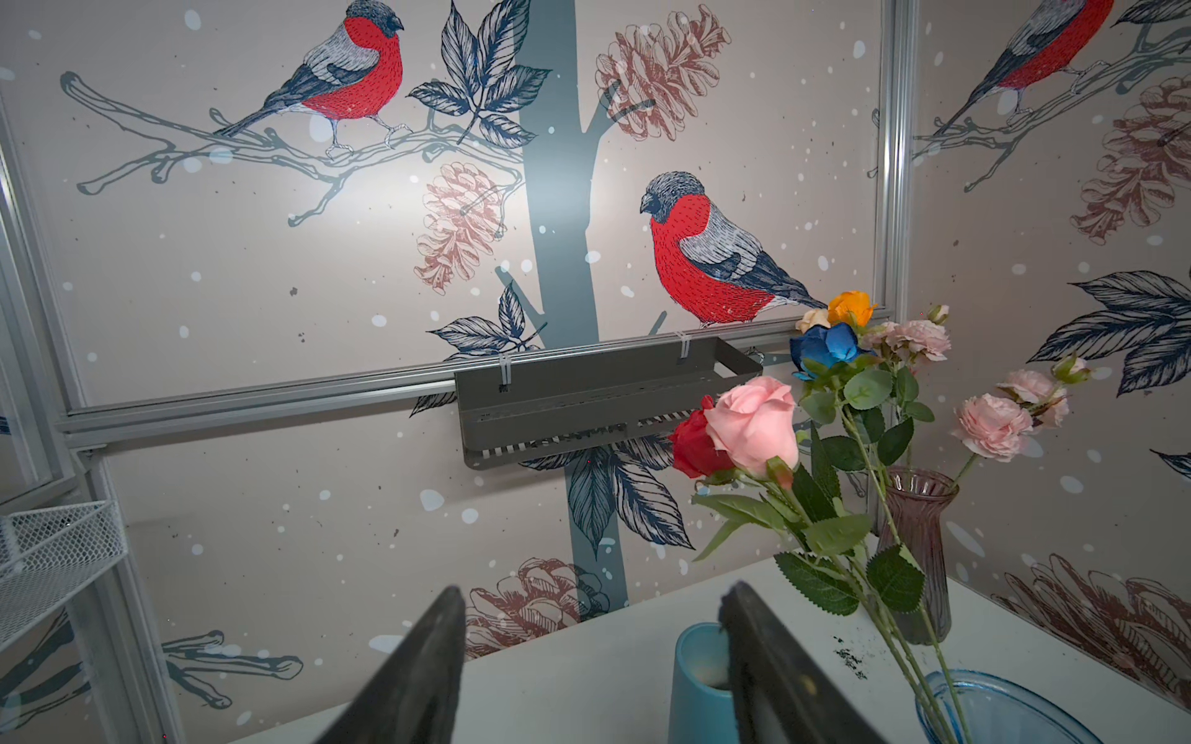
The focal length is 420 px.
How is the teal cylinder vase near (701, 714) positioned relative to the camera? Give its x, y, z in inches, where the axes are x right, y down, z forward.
[3.3, 10.0, 12.7]
